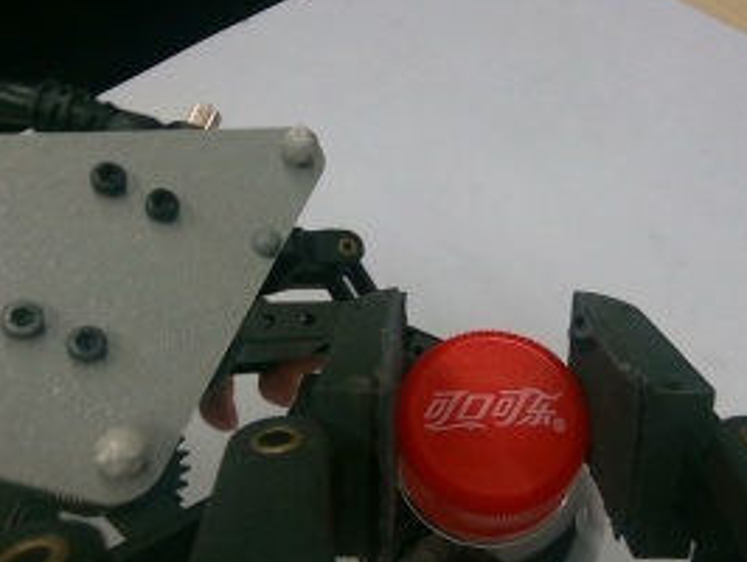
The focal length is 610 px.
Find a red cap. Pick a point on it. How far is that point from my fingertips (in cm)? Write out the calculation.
Where the fingertips would meet: at (482, 341), depth ≈ 11.2 cm
Red cap: at (490, 403), depth ≈ 8.7 cm
Forward = object depth − fingertip depth = 8.7 − 11.2 = -2.5 cm
Right of the fingertips ≈ -0.1 cm
Down from the fingertips ≈ 0.7 cm
Total distance = √(forward² + right² + down²) = √((-2.5)² + (-0.1)² + 0.7²) = 2.6 cm
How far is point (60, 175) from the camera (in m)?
0.08
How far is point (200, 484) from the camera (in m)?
0.28
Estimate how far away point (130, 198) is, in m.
0.08
